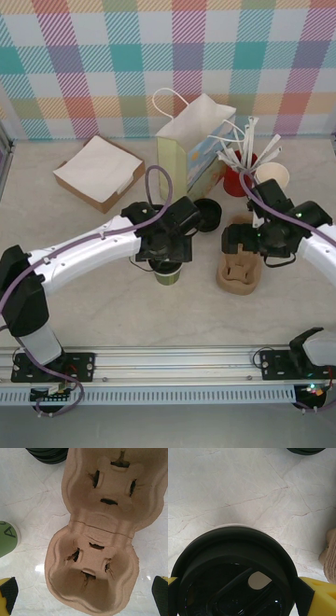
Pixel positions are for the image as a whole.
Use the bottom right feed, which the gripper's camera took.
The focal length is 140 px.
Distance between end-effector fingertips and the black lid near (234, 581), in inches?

0.4

